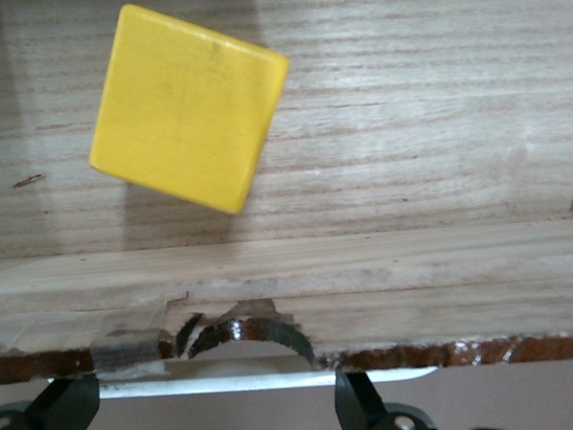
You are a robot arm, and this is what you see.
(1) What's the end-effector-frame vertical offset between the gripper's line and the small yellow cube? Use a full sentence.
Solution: In the eye-in-hand camera, the up/down gap between the gripper's aim and the small yellow cube is 0.102 m up.
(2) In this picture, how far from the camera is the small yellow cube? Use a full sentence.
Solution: The z-distance from the camera to the small yellow cube is 0.114 m.
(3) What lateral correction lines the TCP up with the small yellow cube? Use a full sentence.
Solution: The left-right offset of the small yellow cube with respect to the end effector is 0.004 m left.
